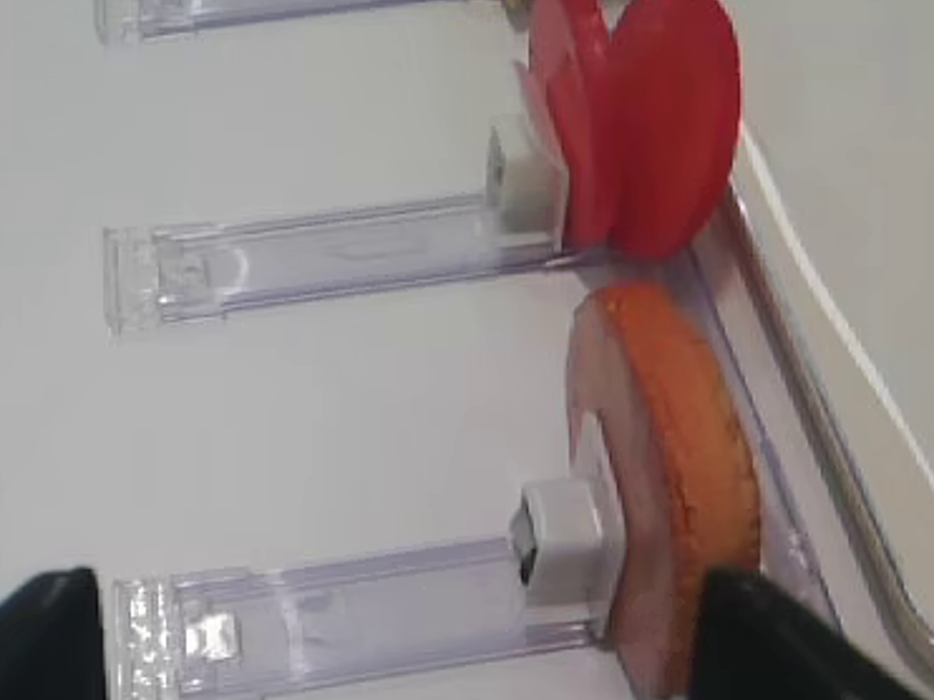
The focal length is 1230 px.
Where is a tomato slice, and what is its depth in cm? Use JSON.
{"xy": [673, 46], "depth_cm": 36.0}
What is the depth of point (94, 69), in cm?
46.4
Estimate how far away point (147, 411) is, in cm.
37.5
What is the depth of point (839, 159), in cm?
43.1
